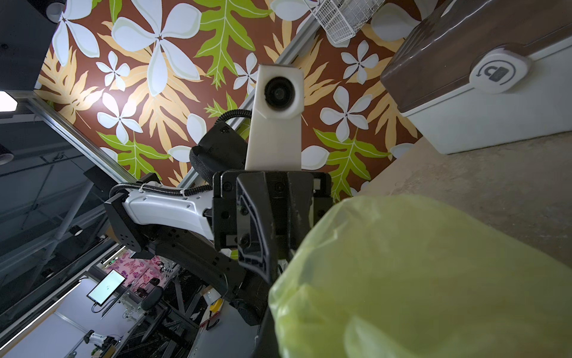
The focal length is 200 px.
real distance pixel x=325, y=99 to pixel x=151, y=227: 52 centimeters
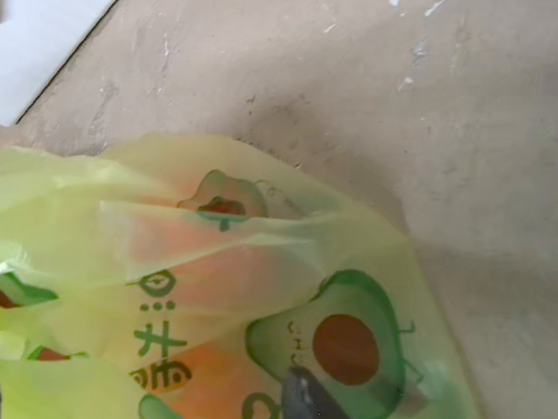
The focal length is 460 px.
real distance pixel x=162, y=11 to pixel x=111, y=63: 8 centimeters
